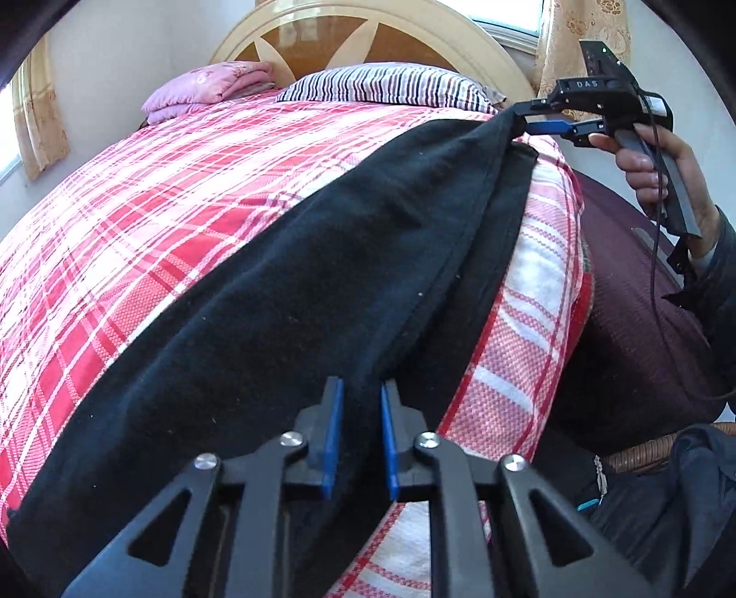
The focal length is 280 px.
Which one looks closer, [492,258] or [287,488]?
[287,488]

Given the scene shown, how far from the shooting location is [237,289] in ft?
0.479

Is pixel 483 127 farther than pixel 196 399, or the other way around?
pixel 483 127

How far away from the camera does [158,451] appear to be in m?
0.100

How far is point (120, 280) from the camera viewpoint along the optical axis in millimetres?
176

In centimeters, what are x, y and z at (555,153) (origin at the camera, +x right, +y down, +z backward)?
(28.2, -23.0, -28.2)

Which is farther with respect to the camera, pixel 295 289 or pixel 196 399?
pixel 295 289

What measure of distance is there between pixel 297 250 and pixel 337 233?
2.7 centimetres

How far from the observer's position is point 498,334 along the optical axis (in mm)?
138

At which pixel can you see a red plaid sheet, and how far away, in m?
[137,207], 0.260 m

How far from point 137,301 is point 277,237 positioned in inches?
4.60

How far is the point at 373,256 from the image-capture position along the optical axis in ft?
0.541

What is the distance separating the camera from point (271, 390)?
0.124m

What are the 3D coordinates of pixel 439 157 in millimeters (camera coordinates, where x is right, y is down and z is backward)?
(69, -135, -209)

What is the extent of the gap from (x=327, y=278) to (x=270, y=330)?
4.3 centimetres

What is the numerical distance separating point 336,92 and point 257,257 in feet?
2.362

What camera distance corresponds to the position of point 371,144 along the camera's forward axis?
0.280 meters

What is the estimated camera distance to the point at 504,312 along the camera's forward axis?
144 mm
